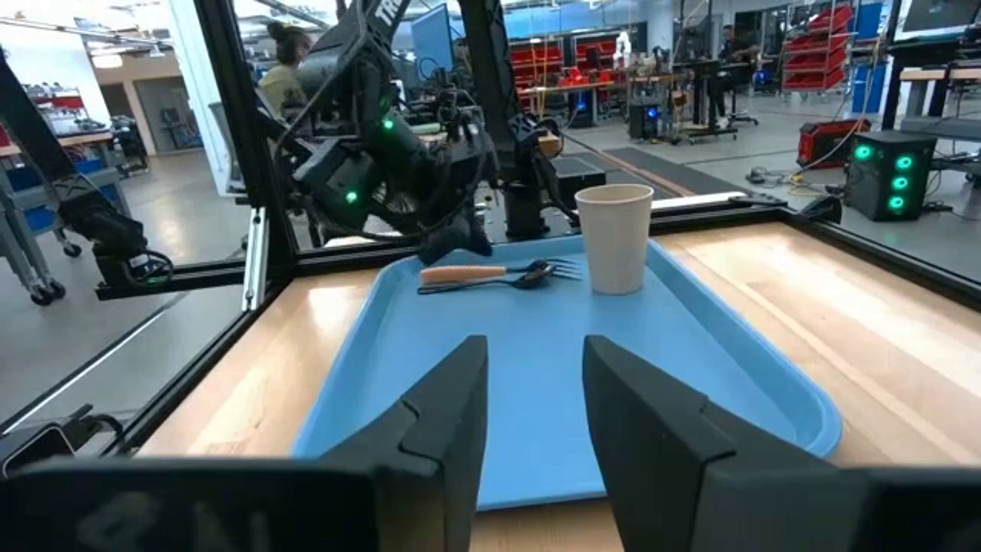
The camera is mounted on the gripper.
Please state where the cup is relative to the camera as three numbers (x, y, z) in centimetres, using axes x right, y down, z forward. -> (12.5, -6.6, 48.9)
